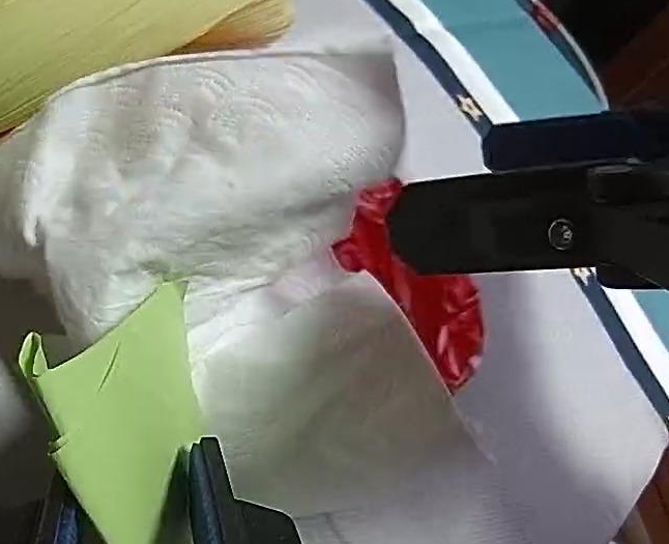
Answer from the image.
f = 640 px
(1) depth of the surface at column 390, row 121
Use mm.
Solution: roughly 142 millimetres
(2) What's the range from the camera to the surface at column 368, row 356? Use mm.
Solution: roughly 150 millimetres
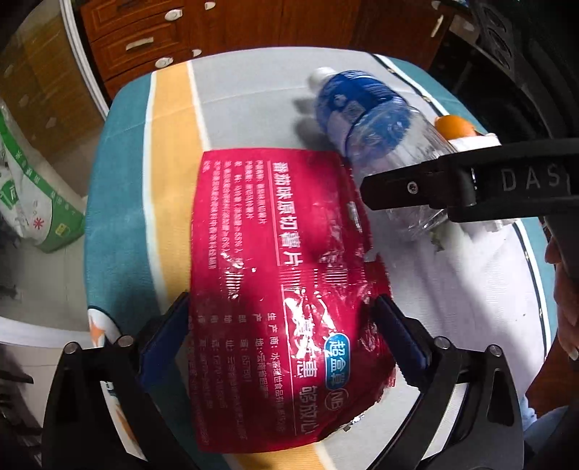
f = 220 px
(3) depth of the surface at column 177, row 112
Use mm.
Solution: roughly 175 millimetres
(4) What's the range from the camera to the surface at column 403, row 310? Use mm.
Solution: roughly 122 millimetres
